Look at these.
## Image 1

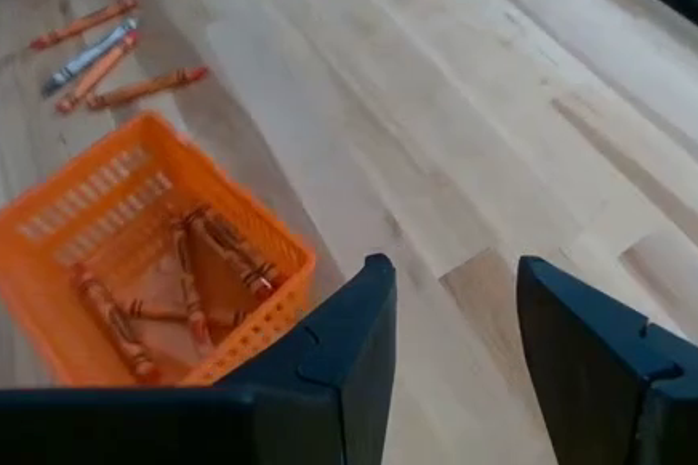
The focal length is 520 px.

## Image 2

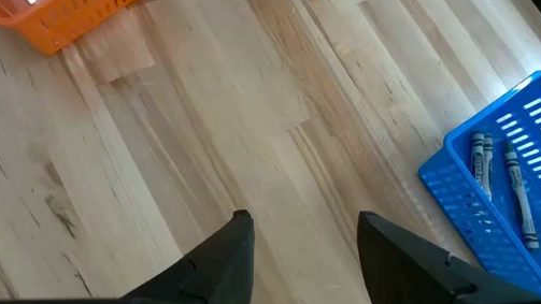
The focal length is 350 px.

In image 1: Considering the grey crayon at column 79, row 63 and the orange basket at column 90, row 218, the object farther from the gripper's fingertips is the grey crayon.
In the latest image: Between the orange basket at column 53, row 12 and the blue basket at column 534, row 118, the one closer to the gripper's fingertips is the orange basket.
